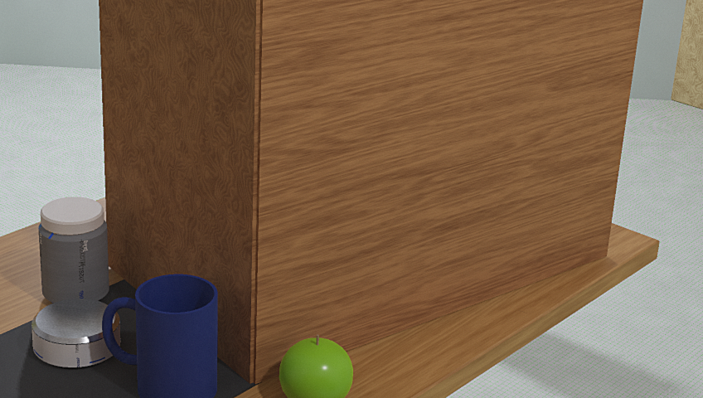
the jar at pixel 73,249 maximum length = 0.3 feet
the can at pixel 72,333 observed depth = 4.3 feet
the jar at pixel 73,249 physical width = 0.2 feet
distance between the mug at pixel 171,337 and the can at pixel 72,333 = 0.4 feet
